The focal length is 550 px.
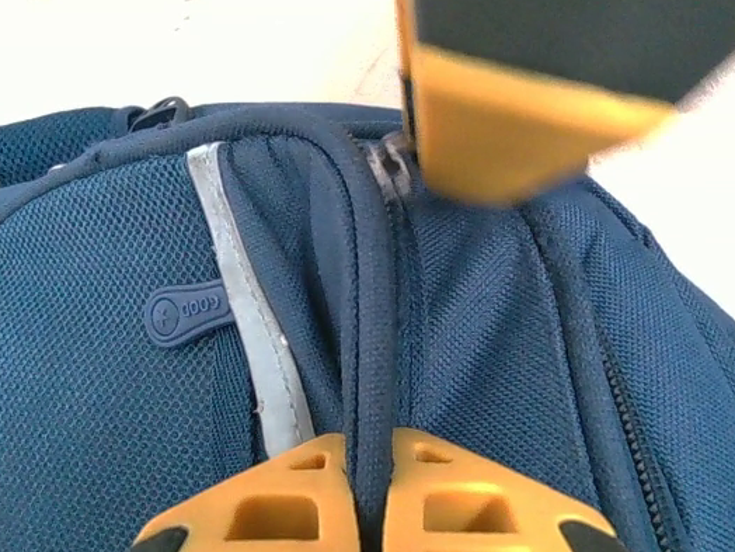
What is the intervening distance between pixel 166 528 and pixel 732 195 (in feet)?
0.76

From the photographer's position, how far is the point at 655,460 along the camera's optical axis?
0.366ft

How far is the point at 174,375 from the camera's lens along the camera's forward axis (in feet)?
0.39

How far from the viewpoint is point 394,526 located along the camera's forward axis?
0.207 ft

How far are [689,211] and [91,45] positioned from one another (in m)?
0.35

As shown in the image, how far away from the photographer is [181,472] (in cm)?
11.4

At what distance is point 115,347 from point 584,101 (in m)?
0.11

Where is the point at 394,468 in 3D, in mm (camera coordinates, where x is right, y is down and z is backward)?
(4, 26, -76)

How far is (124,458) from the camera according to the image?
11.7 centimetres

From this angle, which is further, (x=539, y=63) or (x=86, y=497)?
(x=86, y=497)

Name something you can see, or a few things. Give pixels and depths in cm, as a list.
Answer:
- backpack [89,386]: 12.0 cm

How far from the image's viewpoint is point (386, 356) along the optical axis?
79mm

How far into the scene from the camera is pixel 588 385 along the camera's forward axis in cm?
11.2

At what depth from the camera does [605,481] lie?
0.353 ft

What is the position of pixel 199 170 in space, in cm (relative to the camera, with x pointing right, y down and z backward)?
(-3.7, -2.3, -12.0)

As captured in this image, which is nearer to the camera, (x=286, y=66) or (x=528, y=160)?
(x=528, y=160)

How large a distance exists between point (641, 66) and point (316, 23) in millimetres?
276

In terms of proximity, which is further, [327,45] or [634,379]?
[327,45]
